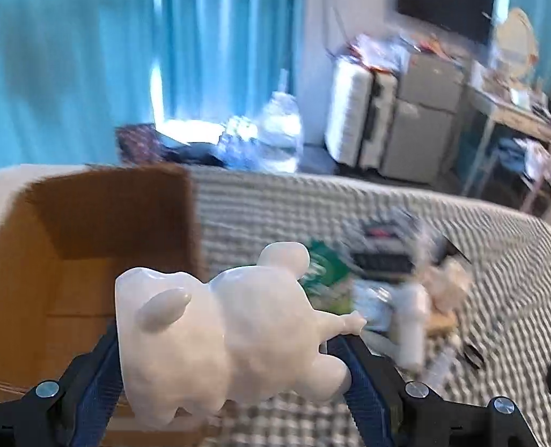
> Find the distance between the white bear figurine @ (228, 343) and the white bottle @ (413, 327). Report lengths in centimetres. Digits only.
34.0
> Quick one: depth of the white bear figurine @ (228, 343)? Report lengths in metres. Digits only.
0.084
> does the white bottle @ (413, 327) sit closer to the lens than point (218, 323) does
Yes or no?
no
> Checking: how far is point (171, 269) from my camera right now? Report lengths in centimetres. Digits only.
41.6
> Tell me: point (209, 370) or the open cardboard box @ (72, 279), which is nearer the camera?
point (209, 370)
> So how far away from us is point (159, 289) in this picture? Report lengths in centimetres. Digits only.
8.8
